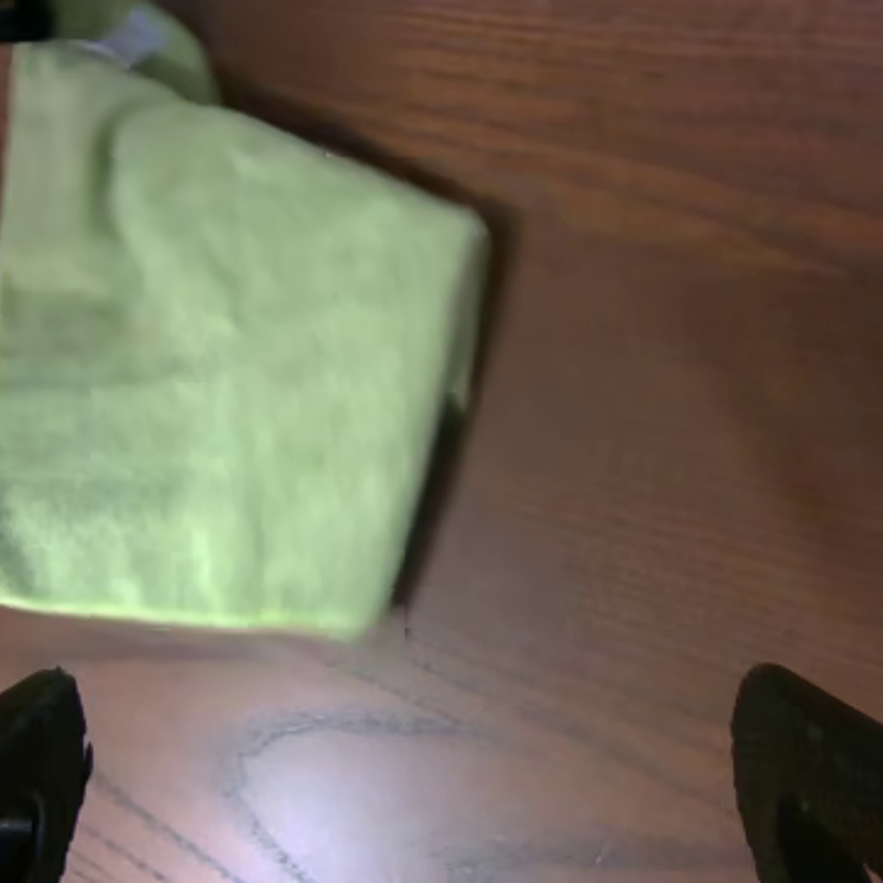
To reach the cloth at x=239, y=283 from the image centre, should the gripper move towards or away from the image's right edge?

Away from.

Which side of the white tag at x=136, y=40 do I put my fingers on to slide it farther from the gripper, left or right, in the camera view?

Right.

